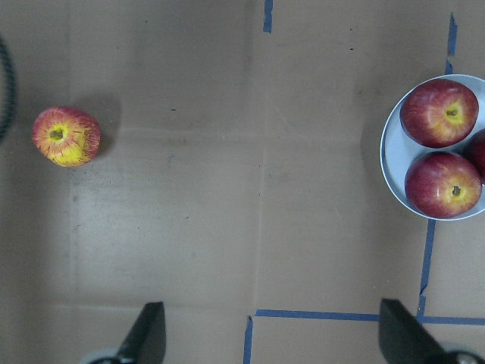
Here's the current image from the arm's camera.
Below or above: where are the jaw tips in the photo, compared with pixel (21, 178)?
Below.
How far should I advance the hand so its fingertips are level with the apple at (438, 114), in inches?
Approx. 9.4 in.
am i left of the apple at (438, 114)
yes
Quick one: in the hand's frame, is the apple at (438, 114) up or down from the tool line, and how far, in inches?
Up: 4.2 in.
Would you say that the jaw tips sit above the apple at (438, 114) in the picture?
No.
